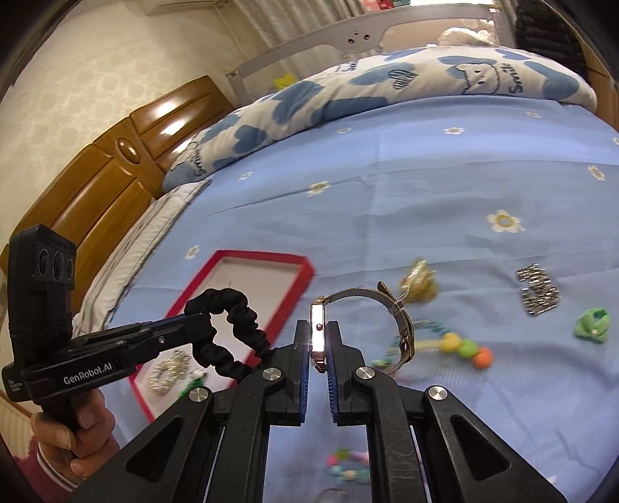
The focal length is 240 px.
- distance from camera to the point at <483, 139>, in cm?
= 34
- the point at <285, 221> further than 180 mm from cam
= Yep
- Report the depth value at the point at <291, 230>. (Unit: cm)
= 39
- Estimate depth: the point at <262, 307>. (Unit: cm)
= 30
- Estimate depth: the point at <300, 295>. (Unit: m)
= 0.28
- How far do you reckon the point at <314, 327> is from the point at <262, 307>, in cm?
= 19
